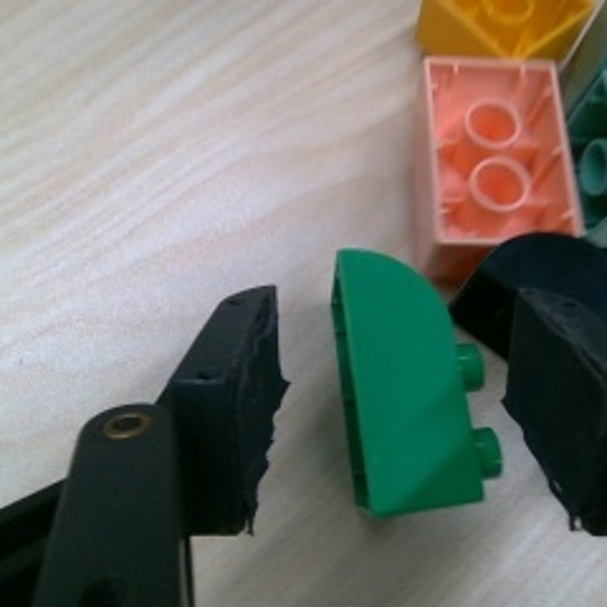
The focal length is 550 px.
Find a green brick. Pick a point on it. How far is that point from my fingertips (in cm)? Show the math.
Where the fingertips would meet: at (398, 340), depth ≈ 11.4 cm
Green brick: at (398, 380), depth ≈ 10.2 cm
Ahead = object depth - fingertip depth = 10.2 - 11.4 = -1.2 cm
Right of the fingertips ≈ -0.1 cm
Down from the fingertips ≈ 0.7 cm
Distance = √(ahead² + right² + down²) = √((-1.2)² + (-0.1)² + 0.7²) = 1.4 cm
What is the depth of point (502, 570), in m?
0.117
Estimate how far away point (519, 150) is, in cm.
12.9
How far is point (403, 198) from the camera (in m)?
0.144
